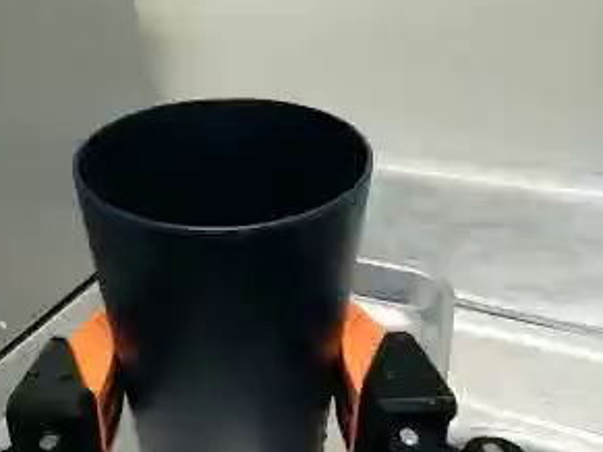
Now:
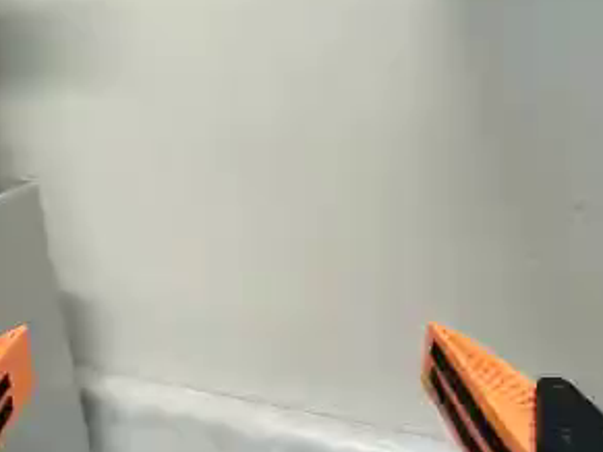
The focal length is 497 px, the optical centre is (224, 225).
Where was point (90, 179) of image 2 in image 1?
out of view
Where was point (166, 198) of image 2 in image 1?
out of view
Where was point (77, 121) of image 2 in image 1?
out of view
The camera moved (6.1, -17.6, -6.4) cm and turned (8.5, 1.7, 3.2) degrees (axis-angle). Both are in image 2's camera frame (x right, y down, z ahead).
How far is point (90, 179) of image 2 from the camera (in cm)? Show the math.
In image 1: out of view, so can't triangulate
Depth by eye ~ 45.6 cm
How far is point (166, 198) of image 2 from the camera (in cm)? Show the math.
In image 1: out of view, so can't triangulate
Depth by eye ~ 43.2 cm
